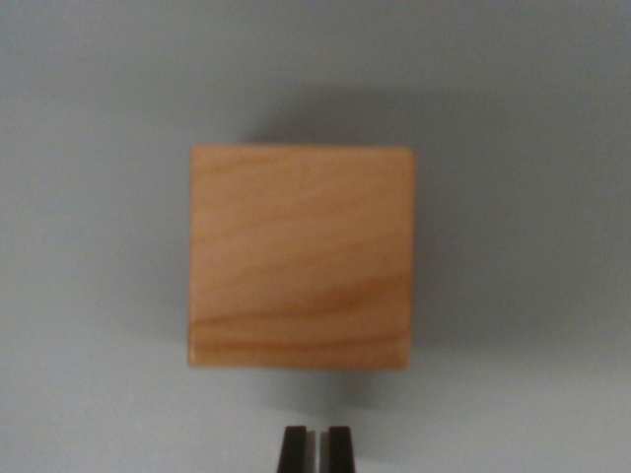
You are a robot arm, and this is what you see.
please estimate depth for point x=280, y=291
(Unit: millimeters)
About 116mm from the camera.

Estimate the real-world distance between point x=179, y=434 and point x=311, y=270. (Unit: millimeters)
I'd say 74mm.

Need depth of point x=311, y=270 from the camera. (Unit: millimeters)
About 116mm from the camera.

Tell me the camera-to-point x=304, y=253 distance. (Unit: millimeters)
The camera is 115mm from point x=304, y=253.

